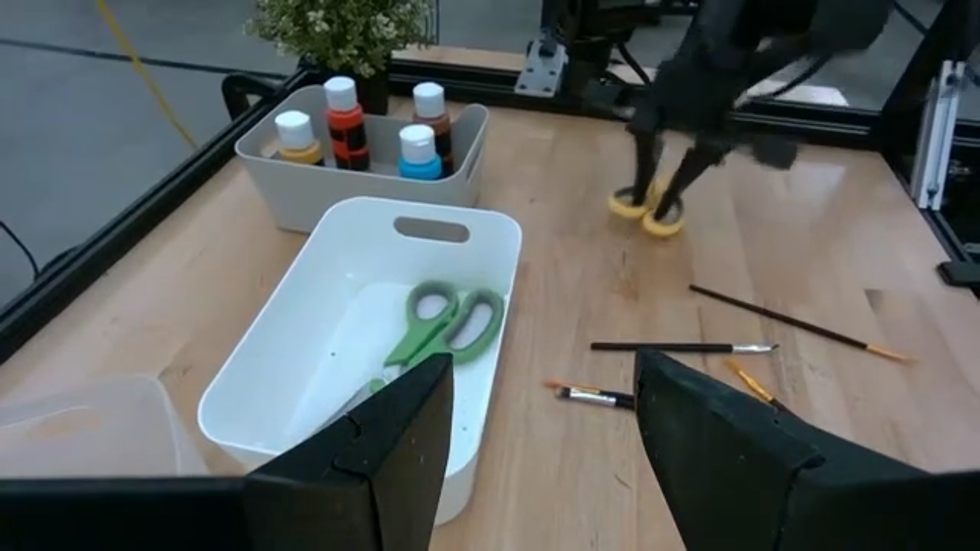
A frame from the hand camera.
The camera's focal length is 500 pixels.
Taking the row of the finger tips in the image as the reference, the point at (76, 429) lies below it.
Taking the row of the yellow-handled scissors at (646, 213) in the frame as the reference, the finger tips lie below it.
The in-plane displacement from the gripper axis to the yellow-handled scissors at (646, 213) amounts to 129 mm right and 42 mm down.
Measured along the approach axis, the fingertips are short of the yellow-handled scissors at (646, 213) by 353 mm.
